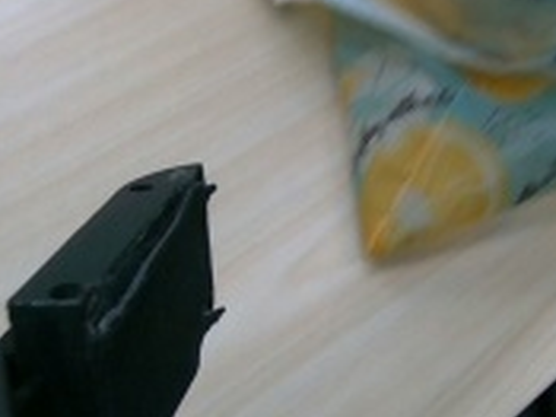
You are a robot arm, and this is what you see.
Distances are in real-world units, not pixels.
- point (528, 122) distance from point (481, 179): 2.5 cm
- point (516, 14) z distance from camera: 19.0 cm
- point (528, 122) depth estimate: 20.5 cm
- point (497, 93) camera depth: 20.8 cm
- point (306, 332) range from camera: 19.9 cm
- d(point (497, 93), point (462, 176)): 3.0 cm
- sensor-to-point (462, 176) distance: 20.2 cm
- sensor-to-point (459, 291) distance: 20.3 cm
